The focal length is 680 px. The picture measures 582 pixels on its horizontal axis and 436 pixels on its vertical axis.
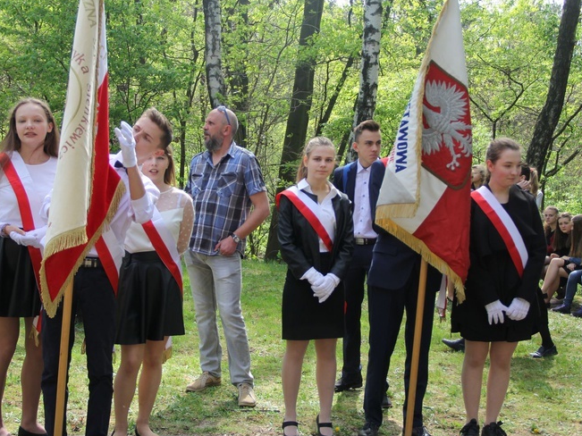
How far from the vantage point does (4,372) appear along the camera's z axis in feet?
14.2

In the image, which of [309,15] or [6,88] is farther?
[309,15]

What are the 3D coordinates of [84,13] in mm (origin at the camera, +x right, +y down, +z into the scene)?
(-1147, -1134, 3738)

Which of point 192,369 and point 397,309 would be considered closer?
point 397,309

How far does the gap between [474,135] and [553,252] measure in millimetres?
9625

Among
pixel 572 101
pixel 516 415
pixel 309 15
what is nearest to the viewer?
pixel 516 415

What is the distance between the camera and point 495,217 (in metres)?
4.63

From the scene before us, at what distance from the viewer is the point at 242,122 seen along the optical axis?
15528mm

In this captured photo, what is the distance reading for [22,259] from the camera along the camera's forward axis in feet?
13.8

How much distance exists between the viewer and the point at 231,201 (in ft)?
18.2

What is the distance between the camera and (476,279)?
4642 millimetres

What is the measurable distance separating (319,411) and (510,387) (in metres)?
2.18

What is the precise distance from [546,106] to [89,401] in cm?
996

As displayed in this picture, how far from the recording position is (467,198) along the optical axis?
4593 millimetres

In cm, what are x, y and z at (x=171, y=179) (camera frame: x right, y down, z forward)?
(-82, -27, 463)

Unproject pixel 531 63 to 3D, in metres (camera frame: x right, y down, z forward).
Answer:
(6.70, -4.30, 19.07)

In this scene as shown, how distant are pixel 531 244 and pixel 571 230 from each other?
639cm

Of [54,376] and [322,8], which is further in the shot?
[322,8]

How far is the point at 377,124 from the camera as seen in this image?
5.48 m

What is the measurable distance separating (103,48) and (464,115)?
2411 mm

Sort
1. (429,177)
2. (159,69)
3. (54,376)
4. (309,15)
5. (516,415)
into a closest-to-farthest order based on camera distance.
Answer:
(54,376), (429,177), (516,415), (159,69), (309,15)

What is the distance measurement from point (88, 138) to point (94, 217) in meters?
0.46

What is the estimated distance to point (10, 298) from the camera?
4205 mm
